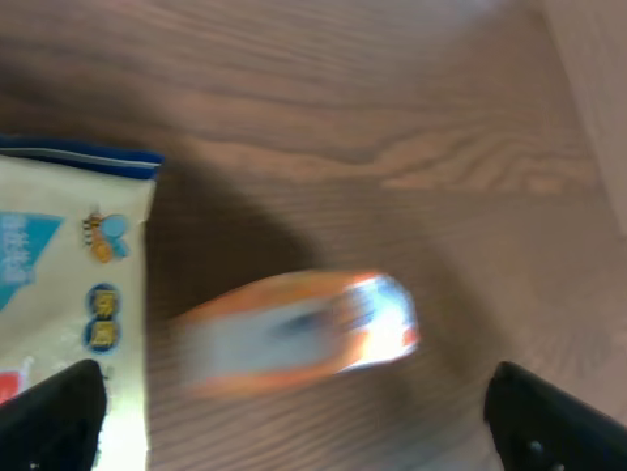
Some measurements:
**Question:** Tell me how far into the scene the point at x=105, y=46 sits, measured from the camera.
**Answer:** The camera is 172 mm from the point at x=105, y=46.

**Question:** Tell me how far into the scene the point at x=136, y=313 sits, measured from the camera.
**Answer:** The camera is 130 mm from the point at x=136, y=313.

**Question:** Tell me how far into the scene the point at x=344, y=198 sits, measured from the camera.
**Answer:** The camera is 246 mm from the point at x=344, y=198.

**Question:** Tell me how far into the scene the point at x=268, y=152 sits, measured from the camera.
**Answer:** The camera is 216 mm from the point at x=268, y=152.

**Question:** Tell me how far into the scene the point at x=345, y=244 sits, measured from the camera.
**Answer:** The camera is 237 mm from the point at x=345, y=244.

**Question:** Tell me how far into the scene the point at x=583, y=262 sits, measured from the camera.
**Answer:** The camera is 480 mm from the point at x=583, y=262.

